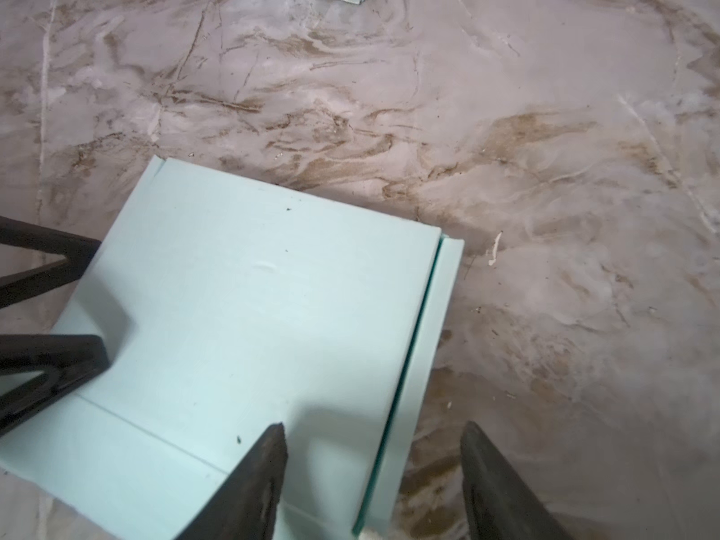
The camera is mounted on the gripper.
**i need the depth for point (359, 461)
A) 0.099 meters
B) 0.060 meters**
A) 0.099 meters

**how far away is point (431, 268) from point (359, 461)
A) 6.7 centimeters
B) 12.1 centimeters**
A) 6.7 centimeters

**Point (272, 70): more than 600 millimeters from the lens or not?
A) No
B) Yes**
A) No

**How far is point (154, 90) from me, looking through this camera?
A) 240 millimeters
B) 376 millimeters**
A) 240 millimeters

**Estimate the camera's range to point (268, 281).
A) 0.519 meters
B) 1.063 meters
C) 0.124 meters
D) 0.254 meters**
C) 0.124 meters

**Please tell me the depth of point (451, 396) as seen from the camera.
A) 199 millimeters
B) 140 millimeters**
B) 140 millimeters

